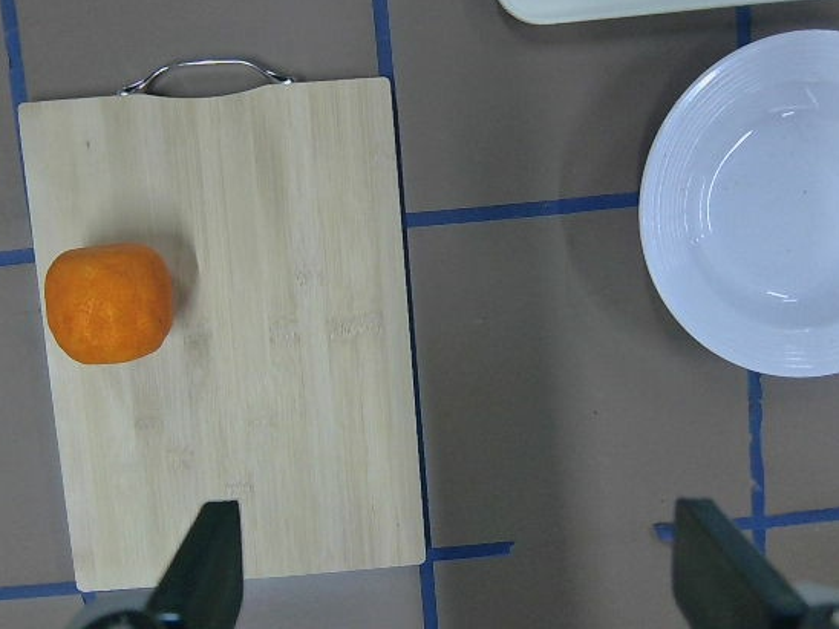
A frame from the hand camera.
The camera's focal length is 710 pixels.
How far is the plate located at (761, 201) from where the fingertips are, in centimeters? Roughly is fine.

approx. 41 cm

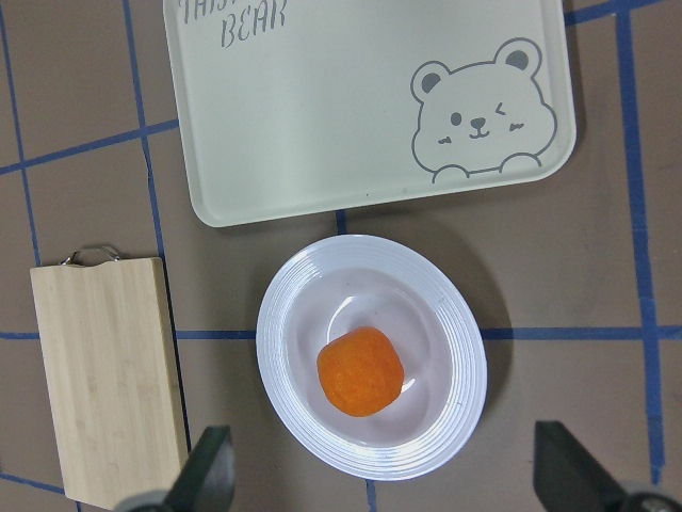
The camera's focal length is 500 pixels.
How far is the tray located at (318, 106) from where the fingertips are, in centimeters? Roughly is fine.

approx. 37 cm

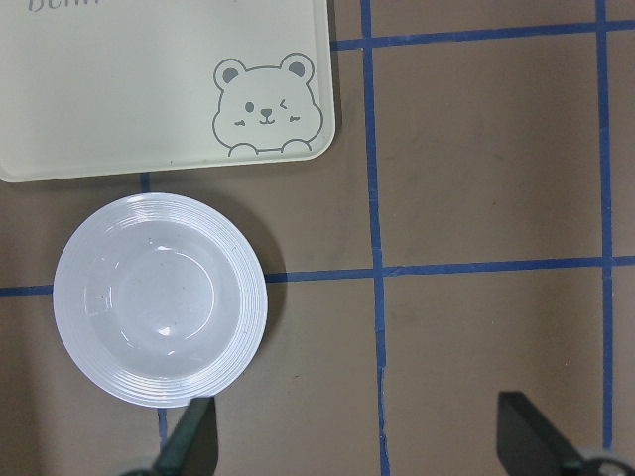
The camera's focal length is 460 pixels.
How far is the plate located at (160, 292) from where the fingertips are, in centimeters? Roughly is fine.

approx. 39 cm

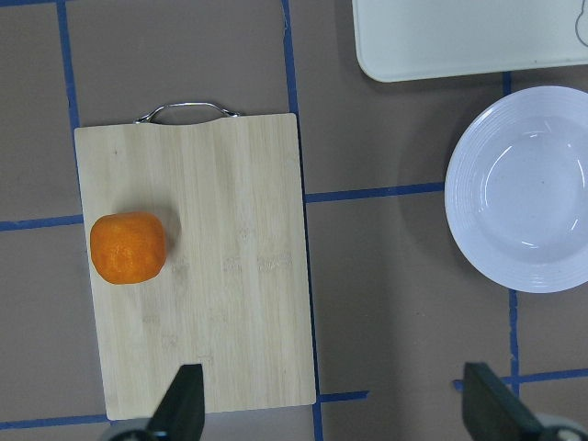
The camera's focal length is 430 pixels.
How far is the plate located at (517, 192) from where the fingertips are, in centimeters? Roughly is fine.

approx. 42 cm

